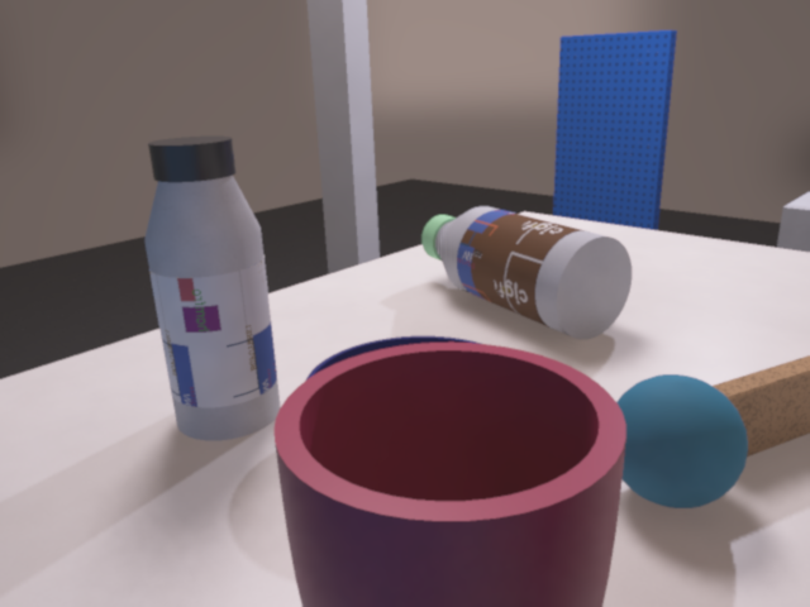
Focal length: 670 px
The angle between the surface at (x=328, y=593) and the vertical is 3 degrees.
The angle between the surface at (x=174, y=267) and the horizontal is 90 degrees.
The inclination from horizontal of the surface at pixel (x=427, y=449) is 87 degrees.
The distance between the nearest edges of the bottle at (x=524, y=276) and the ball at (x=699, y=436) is 10 centimetres.
